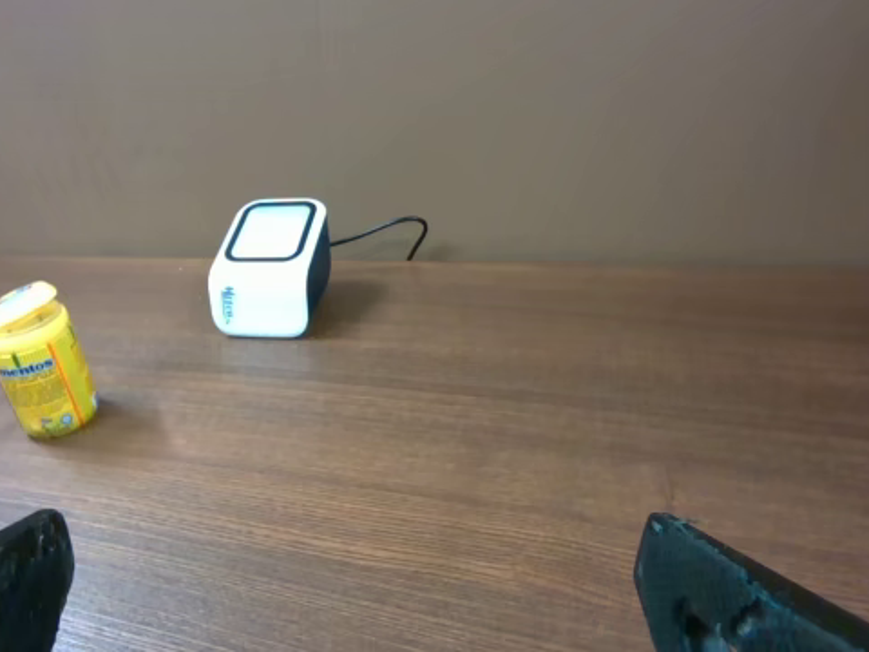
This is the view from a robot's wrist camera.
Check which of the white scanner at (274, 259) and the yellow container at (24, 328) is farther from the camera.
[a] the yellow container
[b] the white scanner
[b] the white scanner
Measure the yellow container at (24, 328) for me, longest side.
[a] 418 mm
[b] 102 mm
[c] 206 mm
[b] 102 mm
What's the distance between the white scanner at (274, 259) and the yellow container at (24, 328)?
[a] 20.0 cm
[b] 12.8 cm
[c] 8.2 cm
[a] 20.0 cm
